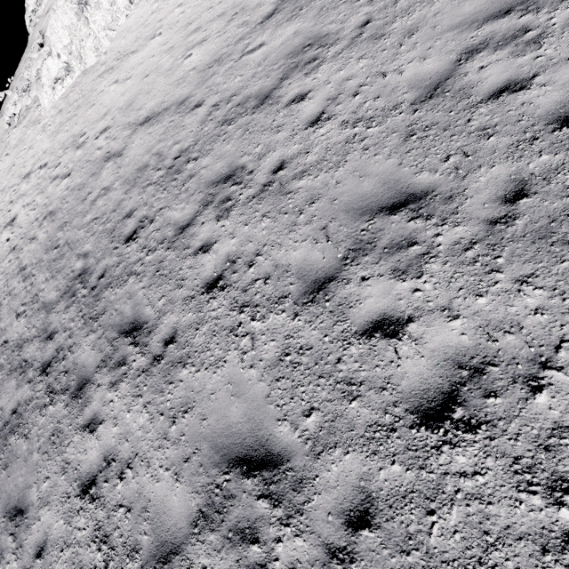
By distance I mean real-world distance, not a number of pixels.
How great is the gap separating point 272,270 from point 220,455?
9.40 feet

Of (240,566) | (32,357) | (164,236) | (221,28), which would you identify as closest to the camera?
(240,566)

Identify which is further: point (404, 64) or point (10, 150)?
point (10, 150)

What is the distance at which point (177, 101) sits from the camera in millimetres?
10055

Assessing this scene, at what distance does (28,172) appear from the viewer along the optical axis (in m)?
16.7

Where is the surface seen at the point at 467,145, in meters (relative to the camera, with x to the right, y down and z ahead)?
(2.68, -2.04, 4.17)

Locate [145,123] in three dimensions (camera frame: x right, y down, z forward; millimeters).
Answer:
(-5319, -6168, 10875)

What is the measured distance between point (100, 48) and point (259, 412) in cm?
2086

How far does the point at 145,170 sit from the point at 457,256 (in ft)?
30.9

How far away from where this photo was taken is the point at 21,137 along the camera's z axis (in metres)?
19.0

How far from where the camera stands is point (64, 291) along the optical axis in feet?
29.3

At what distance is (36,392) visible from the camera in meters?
7.32

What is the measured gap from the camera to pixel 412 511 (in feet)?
8.93

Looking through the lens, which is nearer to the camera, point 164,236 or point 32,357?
point 164,236

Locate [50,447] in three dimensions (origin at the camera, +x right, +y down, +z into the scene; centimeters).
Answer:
(-493, 344, 599)

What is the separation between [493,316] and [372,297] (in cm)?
133

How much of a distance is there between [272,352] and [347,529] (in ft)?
7.10

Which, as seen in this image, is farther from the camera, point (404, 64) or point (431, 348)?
point (404, 64)

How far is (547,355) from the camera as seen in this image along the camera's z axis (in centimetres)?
275

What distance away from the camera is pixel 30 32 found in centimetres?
2698

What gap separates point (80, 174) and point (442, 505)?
15943 mm

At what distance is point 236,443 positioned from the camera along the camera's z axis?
390cm

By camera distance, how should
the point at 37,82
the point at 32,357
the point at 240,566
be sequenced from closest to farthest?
the point at 240,566 < the point at 32,357 < the point at 37,82
